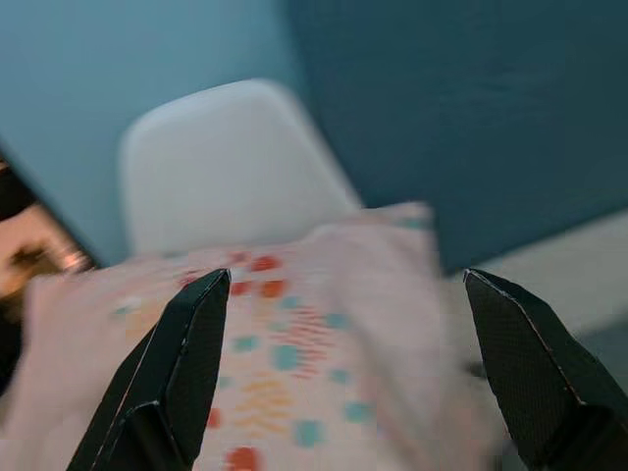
- Check: pixel (441, 423) nearer than 50 cm to camera? Yes or no?
- Yes.
- How far is pixel (571, 393) from where the picture was taken?
- 6.7 cm.
- From where this photo was taken, how far away is pixel (152, 280)?
- 52.2 cm.
